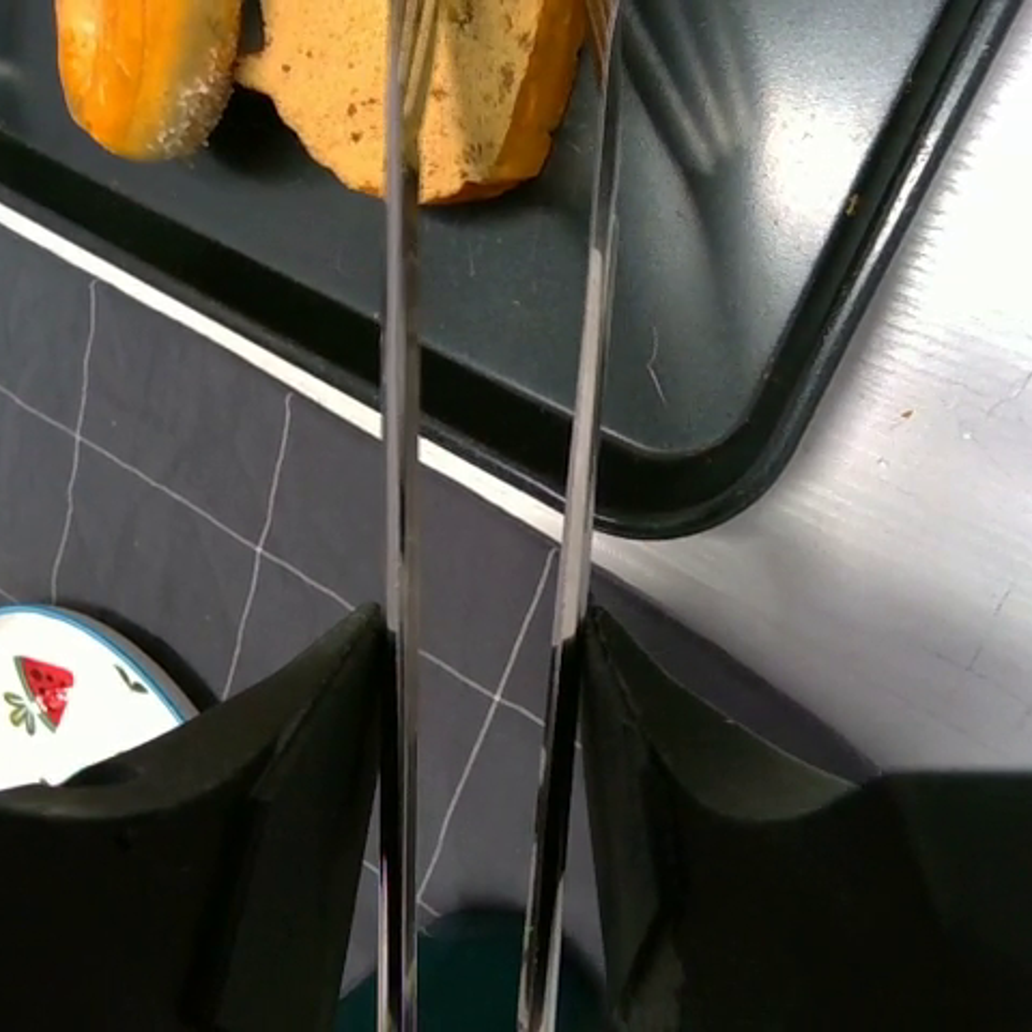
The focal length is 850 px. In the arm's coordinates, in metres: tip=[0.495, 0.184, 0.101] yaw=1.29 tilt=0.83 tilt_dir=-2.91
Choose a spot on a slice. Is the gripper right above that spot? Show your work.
Slice: pixel (459, 87)
Where the gripper would land: (644, 542)
Offset right in the picture ≈ -0.037 m
Offset up in the picture ≈ 0.108 m
Picture right, in the arm's axes = (cos(yaw), sin(yaw)) = (cos(1.29), sin(1.29)) = (0.277, 0.961)
Picture up, in the arm's axes = (-sin(yaw), cos(yaw)) = (-0.961, 0.277)
Move = offset right × picture right + offset up × picture up = -0.037 × (0.277, 0.961) + 0.108 × (-0.961, 0.277) = (-0.114, -0.006) m
Target = tip + move = (0.495, 0.184) + (-0.114, -0.006) = (0.381, 0.178) m
Length of the move = √((-0.114)² + (-0.006)²) = 0.114 m
Lined up (within 0.02 m)? 0.114 ≥ 0.02, so no
